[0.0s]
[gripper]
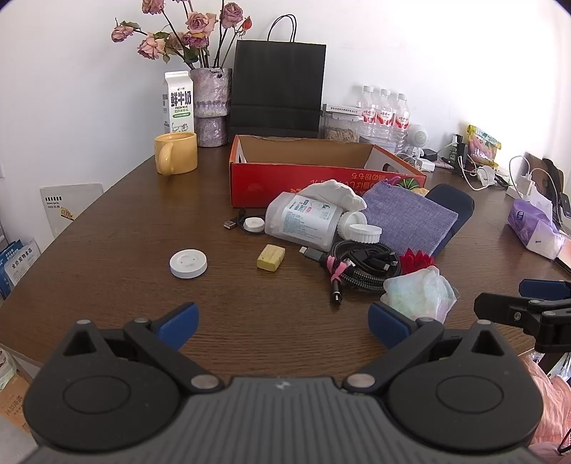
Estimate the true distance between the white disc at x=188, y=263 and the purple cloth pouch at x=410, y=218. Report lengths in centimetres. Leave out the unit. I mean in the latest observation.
26.9
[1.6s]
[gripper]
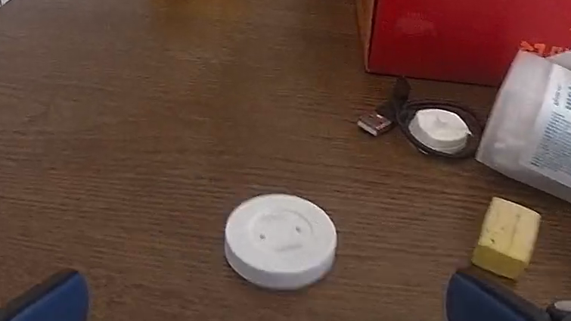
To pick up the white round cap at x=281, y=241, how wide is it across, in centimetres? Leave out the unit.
4.1
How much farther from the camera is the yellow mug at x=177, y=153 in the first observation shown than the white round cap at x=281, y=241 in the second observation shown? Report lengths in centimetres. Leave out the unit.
29.7
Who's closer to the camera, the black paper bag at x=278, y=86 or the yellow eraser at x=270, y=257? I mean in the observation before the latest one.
yellow eraser
